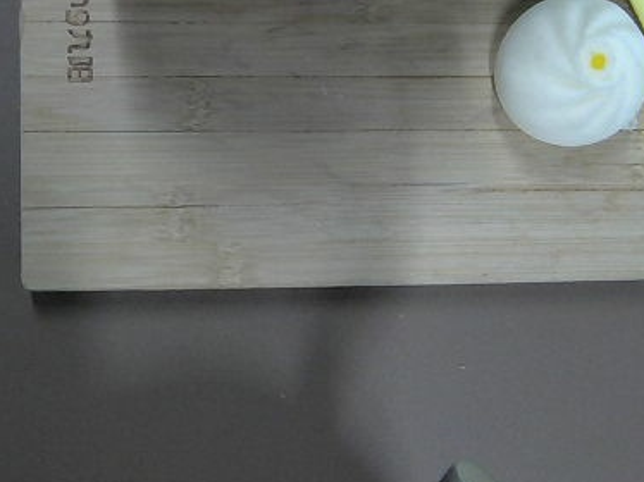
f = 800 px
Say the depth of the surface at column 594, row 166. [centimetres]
33.9 cm
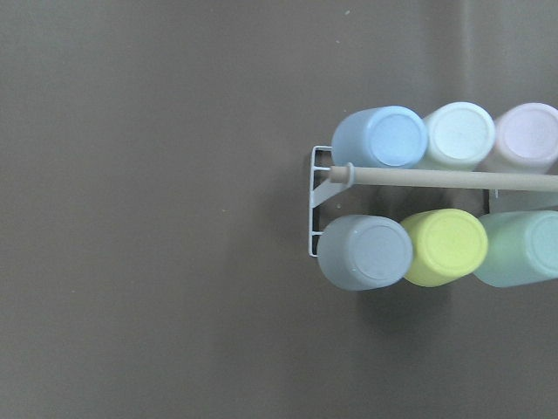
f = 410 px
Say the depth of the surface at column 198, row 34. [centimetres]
50.5 cm
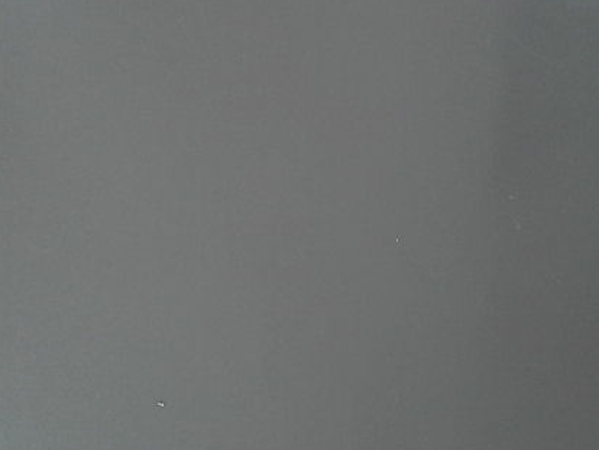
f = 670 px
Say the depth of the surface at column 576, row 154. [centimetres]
36.8 cm
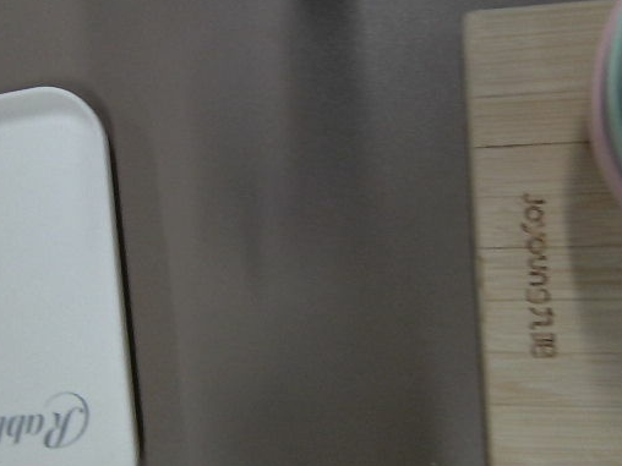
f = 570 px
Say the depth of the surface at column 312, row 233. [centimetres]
28.0 cm
